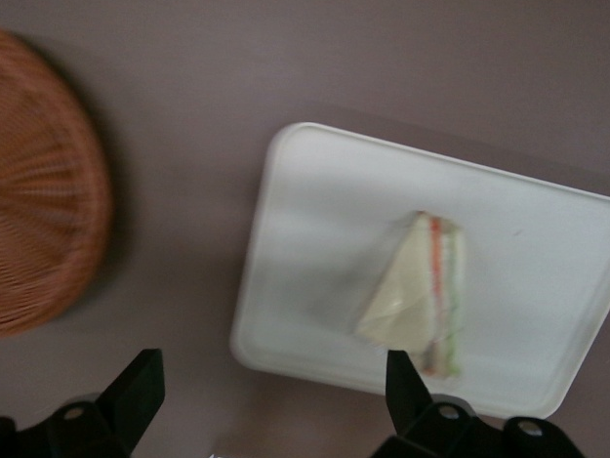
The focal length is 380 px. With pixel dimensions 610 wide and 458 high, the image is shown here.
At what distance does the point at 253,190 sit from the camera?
37.3 cm

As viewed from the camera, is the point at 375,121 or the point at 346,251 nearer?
the point at 375,121

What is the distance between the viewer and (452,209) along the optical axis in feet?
1.230

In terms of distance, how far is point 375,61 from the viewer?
13.38 inches

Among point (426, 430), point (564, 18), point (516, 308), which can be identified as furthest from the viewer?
point (516, 308)

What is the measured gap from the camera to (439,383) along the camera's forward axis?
1.405ft

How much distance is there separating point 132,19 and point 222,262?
236 millimetres

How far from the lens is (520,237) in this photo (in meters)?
0.382

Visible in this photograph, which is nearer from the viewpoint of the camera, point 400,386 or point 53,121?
point 400,386

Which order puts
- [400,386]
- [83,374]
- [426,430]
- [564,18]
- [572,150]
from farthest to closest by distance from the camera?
1. [83,374]
2. [572,150]
3. [564,18]
4. [400,386]
5. [426,430]

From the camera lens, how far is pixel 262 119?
13.96 inches

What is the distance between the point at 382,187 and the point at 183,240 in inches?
8.12

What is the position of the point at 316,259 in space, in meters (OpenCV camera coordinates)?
(0.012, 0.031, 0.390)

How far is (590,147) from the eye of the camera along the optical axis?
0.358m

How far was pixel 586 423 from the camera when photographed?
0.441 meters

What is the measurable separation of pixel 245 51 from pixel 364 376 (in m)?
0.359

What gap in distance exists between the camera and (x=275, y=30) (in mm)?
334

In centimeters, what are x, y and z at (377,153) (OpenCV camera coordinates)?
(6.9, -7.1, 36.1)

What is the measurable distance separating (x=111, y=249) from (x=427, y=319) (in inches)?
13.37

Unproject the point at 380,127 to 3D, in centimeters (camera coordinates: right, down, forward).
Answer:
(7.1, -9.5, 35.5)

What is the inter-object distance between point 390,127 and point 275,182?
0.120m

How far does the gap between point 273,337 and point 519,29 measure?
378 mm
